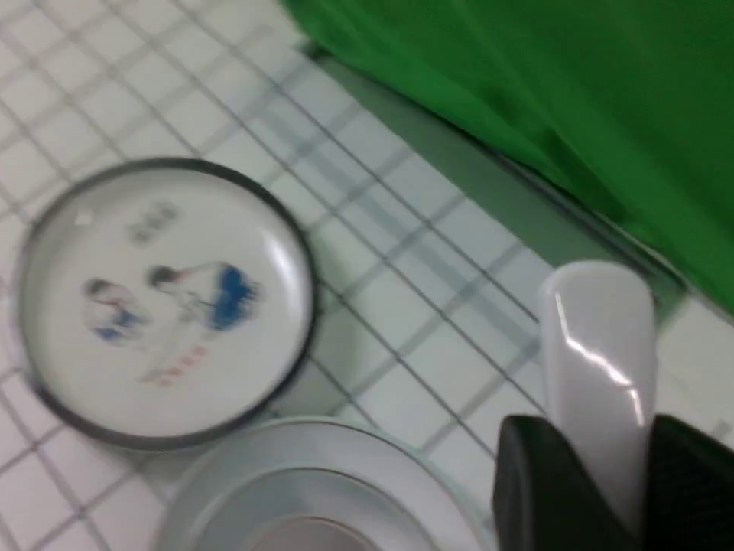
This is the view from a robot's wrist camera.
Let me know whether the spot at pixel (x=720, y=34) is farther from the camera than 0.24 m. Yes.
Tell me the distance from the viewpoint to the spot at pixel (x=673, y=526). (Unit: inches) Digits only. 3.5
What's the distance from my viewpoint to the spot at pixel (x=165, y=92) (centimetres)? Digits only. 48.2
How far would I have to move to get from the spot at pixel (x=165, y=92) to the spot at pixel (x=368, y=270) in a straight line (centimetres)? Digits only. 19.6
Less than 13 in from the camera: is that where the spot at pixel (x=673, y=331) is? No.
